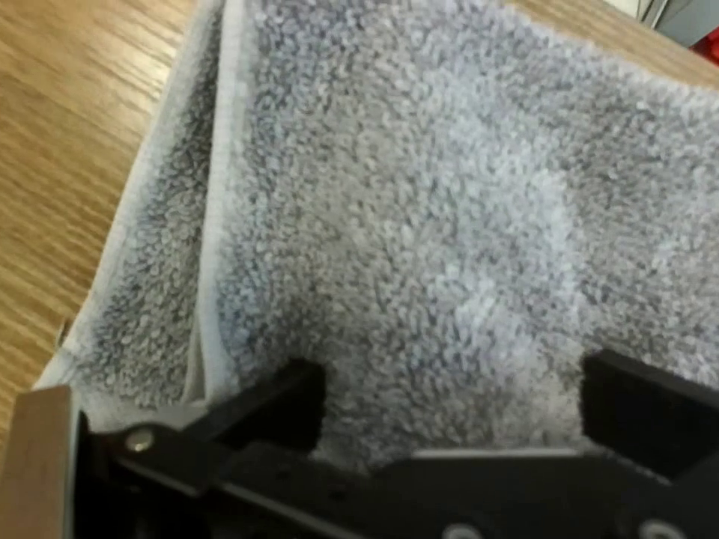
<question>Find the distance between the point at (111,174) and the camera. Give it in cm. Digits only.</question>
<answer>16.0</answer>
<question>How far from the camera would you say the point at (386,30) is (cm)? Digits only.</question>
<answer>16.2</answer>
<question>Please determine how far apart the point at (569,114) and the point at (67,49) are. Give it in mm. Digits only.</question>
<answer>153</answer>
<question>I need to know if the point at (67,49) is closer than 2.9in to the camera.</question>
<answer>no</answer>
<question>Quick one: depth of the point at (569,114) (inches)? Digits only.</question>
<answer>6.7</answer>
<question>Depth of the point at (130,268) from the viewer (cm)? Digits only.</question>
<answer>15.1</answer>
